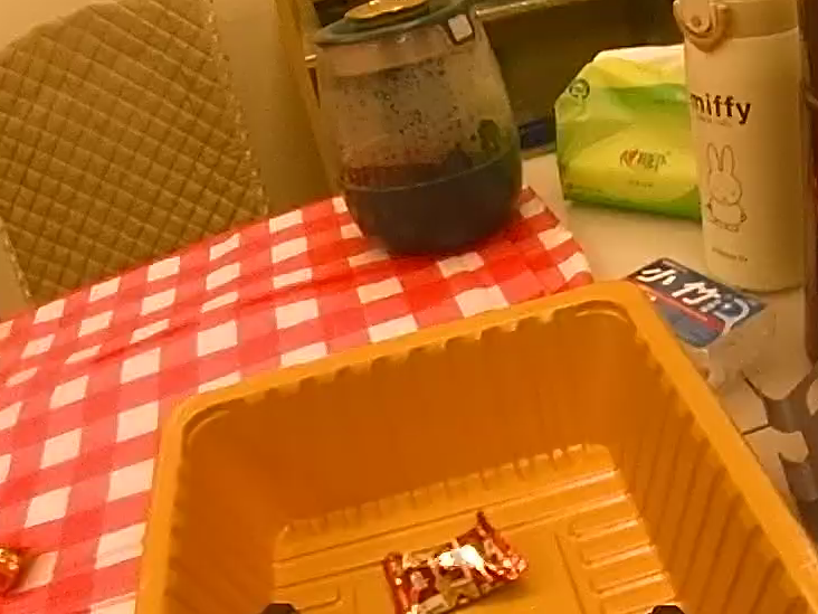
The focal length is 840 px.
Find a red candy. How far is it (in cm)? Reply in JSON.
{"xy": [454, 572], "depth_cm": 31.8}
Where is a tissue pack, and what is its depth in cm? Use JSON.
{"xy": [621, 130], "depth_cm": 53.1}
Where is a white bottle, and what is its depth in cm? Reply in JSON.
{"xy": [739, 119], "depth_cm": 38.5}
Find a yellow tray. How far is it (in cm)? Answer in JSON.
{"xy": [409, 365], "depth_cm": 35.5}
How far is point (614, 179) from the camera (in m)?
0.543
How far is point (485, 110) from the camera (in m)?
0.504
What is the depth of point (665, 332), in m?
0.325
